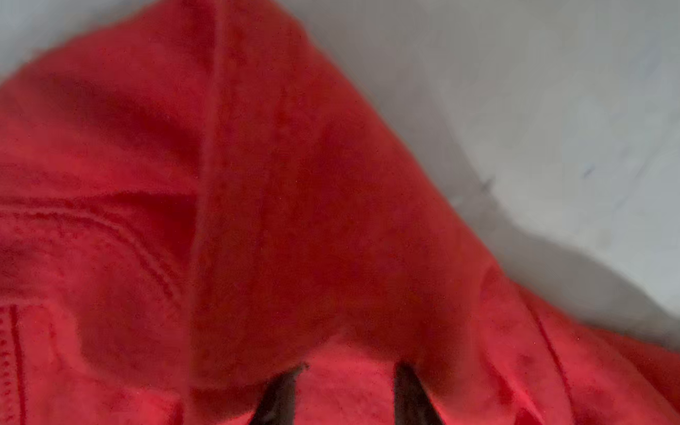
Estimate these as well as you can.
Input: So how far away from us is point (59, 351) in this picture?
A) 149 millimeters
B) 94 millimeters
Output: B
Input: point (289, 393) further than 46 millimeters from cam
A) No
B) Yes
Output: B
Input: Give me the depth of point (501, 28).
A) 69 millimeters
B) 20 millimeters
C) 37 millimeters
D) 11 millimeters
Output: A
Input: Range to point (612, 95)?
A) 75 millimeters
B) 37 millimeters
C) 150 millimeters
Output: A
